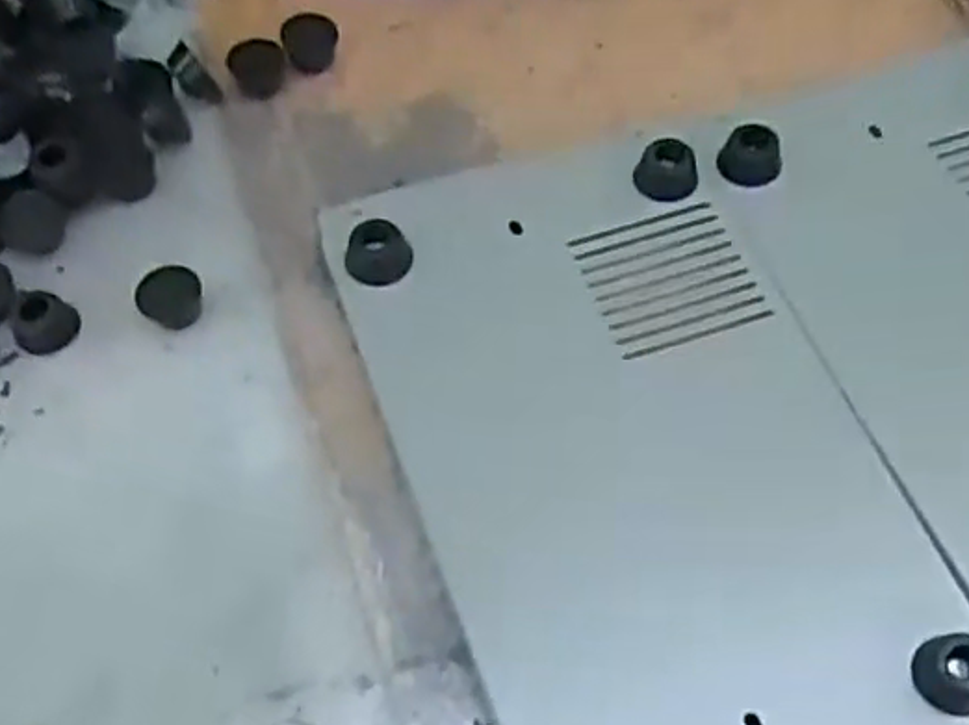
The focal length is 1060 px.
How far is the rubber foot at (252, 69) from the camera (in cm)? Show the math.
Endpoints: (255, 38), (256, 100)
True size ≈ 2.7 cm
Apparent size = √((256 − 255)² + (100 − 38)²) = 62 px
Depth = focal length × true size / apparent size = 1060 × 2.7 / 62 = 46.2 cm
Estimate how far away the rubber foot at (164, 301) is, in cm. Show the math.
Endpoints: (134, 297), (202, 297)
True size ≈ 2.6 cm
Apparent size = 202 − 134 = 68 px
Depth = focal length × true size / apparent size = 1060 × 2.6 / 68 = 40.5 cm
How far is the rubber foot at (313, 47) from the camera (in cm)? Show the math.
Endpoints: (309, 12), (309, 74)
True size ≈ 2.8 cm
Apparent size = 74 − 12 = 62 px
Depth = focal length × true size / apparent size = 1060 × 2.8 / 62 = 47.9 cm
